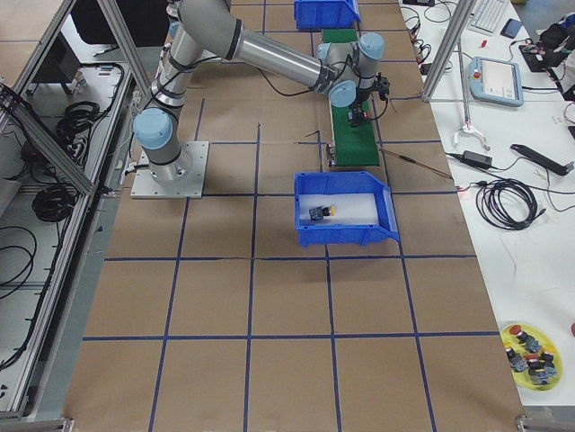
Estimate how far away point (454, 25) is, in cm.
113.2
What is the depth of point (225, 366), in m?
0.908
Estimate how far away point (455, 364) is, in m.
0.905
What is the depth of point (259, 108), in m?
1.393
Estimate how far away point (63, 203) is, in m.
1.903
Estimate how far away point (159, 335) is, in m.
0.949
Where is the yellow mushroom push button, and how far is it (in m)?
(316, 213), 1.081 m
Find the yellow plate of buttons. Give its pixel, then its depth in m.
(534, 357), 0.949 m
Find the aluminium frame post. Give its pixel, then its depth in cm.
(461, 17), 109.8 cm
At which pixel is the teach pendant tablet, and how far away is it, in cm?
(490, 80), 152.3 cm
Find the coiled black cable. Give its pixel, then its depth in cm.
(508, 203), 123.8 cm
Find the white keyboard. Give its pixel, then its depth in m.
(490, 18), 1.772 m
